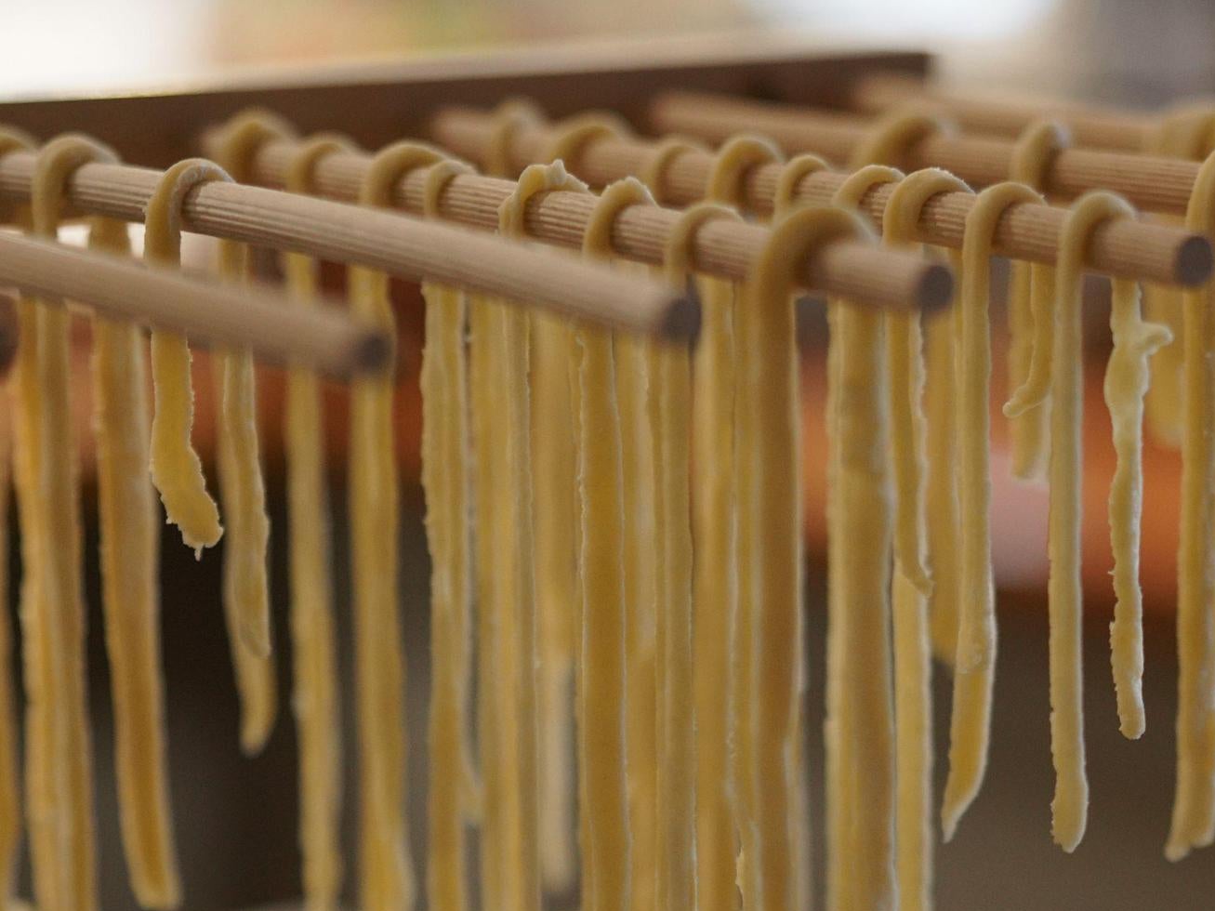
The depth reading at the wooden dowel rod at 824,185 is 65.6 cm.
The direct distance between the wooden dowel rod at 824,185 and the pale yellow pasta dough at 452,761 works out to 12.3 cm.
